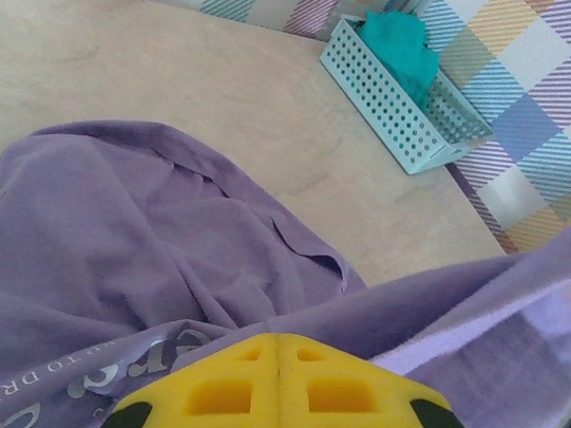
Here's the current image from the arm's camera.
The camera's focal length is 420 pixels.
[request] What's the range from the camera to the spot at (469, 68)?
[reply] About 776 mm.
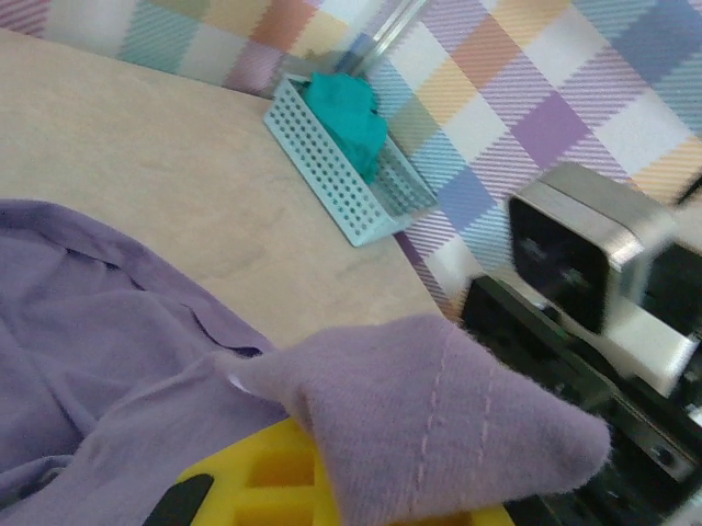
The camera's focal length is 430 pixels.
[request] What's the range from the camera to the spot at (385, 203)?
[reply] About 803 mm.
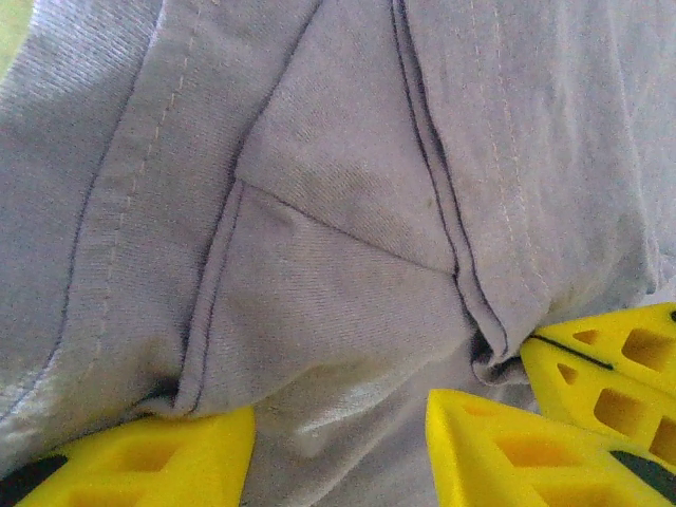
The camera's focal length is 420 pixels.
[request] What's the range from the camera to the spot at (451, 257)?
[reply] About 117 mm.
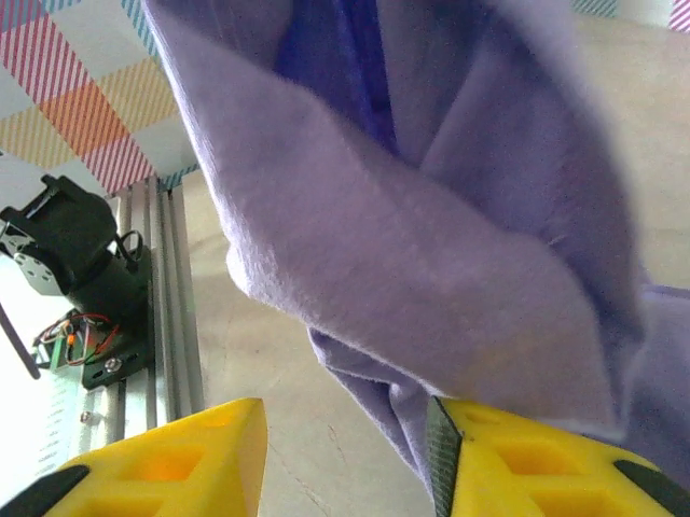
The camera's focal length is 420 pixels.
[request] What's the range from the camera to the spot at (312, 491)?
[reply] About 275 mm.
